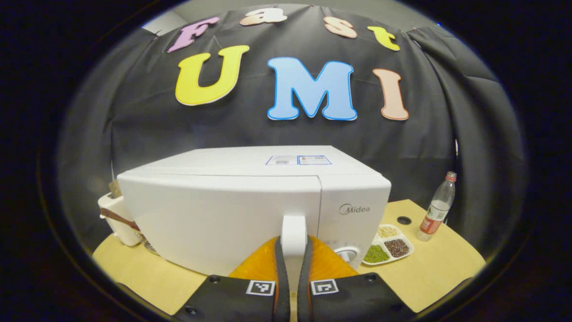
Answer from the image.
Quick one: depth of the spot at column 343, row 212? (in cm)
It's 13.8 centimetres away.

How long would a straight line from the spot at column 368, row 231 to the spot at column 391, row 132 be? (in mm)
637 millimetres

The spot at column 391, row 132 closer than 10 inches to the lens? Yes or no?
no

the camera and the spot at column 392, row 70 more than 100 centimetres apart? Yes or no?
no

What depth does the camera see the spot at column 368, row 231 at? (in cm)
Roughly 14.6 centimetres from the viewpoint.

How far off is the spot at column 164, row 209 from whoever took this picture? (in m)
Looks like 0.146 metres.

